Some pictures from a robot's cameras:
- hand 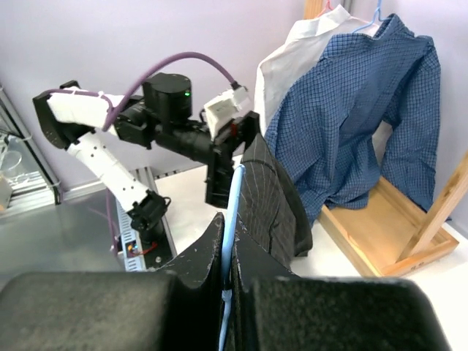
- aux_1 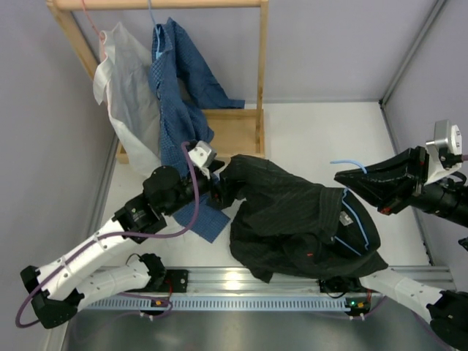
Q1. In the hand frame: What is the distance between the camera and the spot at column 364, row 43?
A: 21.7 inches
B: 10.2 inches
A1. A

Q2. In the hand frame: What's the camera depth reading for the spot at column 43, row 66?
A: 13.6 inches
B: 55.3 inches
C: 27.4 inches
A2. C

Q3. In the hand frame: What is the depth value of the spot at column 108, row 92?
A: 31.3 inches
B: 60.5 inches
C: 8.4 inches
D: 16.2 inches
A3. A

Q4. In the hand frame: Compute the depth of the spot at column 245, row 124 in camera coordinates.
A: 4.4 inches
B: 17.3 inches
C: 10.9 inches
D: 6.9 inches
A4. B

